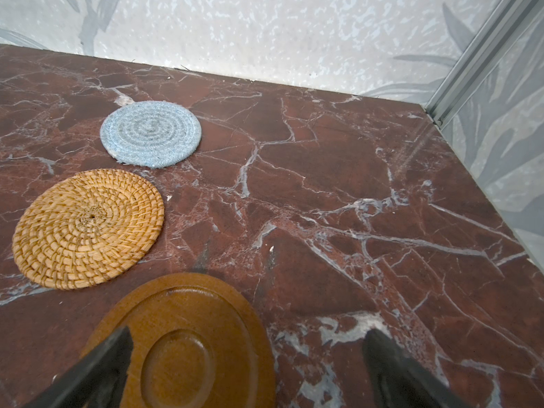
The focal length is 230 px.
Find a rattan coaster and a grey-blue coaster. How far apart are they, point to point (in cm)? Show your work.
Rattan coaster: pixel (89, 226), depth ≈ 18.4 cm
Grey-blue coaster: pixel (152, 131), depth ≈ 25.8 cm
Gap in the image plane ≈ 9.4 cm
Depth gap = 25.8 − 18.4 = 7.4 cm
Distance = √(gap in the image plane² + depth gap²) = √(9.4² + 7.4²) = 12.0 cm
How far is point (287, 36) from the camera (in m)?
0.364
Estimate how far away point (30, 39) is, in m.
0.385
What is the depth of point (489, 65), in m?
0.341
